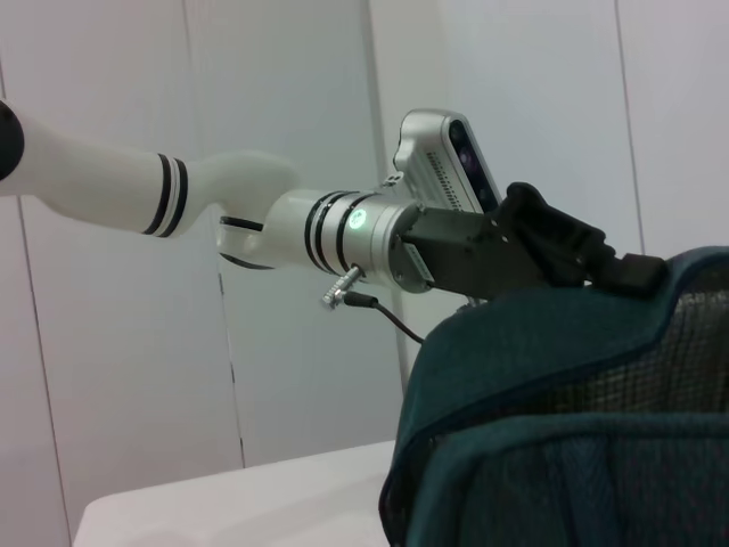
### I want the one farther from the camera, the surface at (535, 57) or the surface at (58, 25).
surface at (58, 25)

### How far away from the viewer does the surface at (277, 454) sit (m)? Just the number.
1.47

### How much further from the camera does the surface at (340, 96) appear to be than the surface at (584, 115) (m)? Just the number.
0.68

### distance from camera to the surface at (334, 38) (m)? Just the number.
1.46

